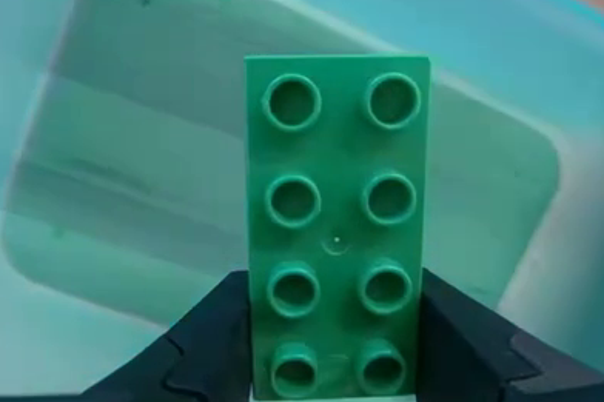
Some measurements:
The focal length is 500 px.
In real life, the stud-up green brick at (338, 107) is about 2.4 inches long.
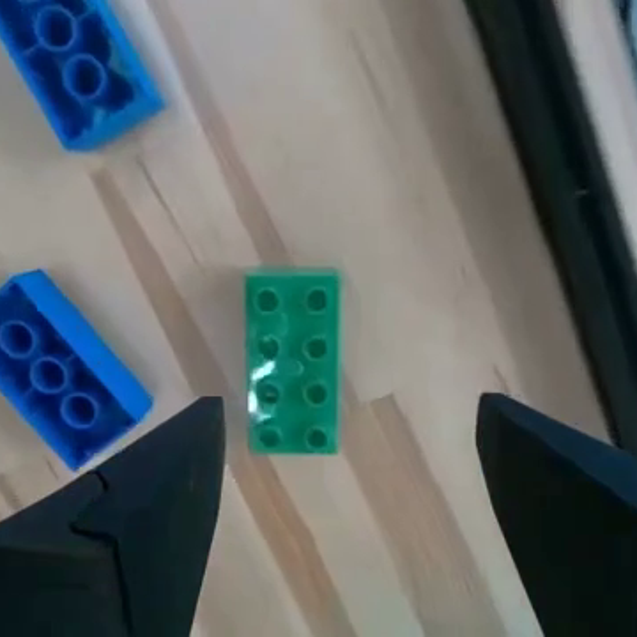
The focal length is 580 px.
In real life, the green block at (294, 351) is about 2.5 inches long.
